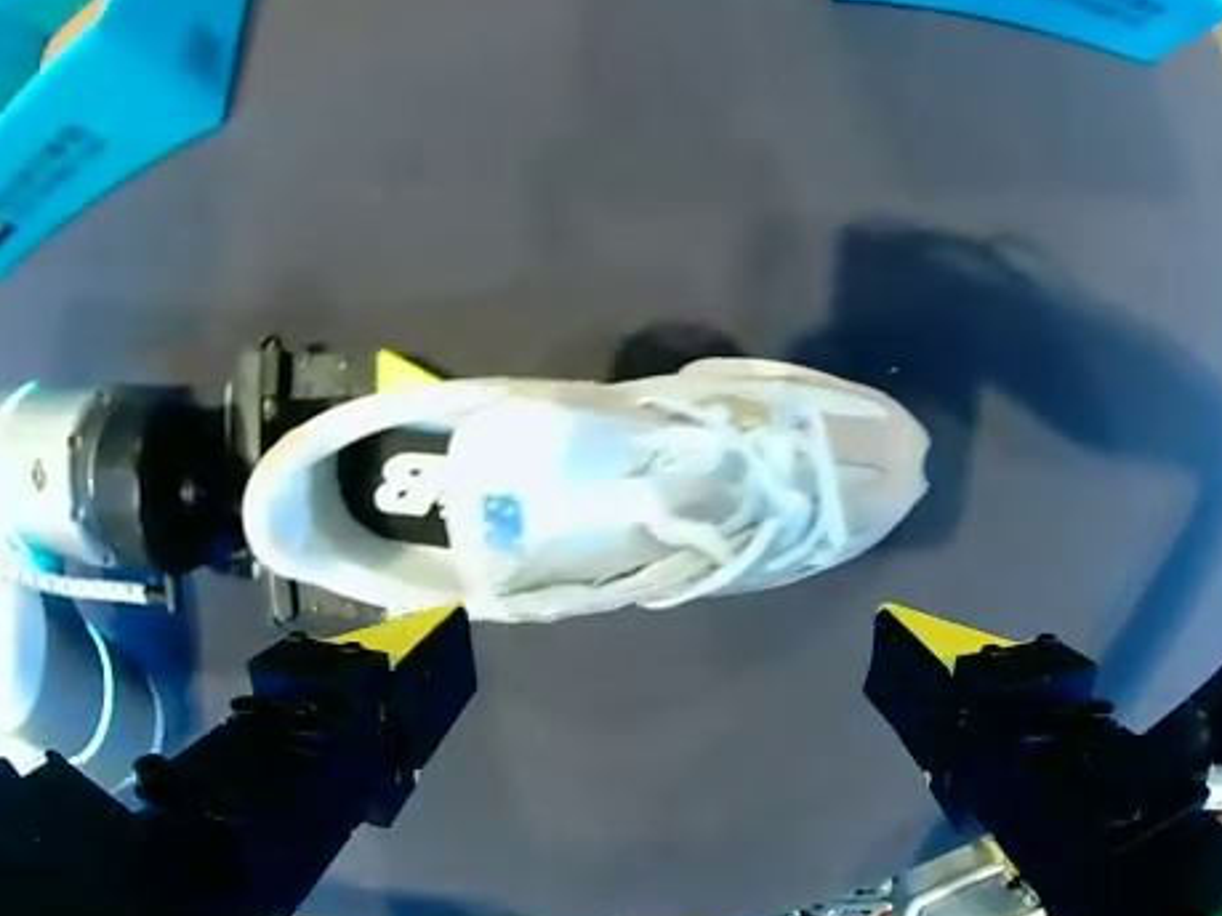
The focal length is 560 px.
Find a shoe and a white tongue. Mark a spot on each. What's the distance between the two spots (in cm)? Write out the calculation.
Shoe: at (728, 475), depth ≈ 19.5 cm
White tongue: at (549, 488), depth ≈ 18.0 cm
Gap across the image ≈ 6.0 cm
Depth gap = 19.5 − 18.0 = 1.5 cm
Total distance = √(gap across the image² + depth gap²) = √(6.0² + 1.5²) = 6.2 cm
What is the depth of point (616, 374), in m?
0.276
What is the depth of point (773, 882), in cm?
29.6
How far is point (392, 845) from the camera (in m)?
0.267
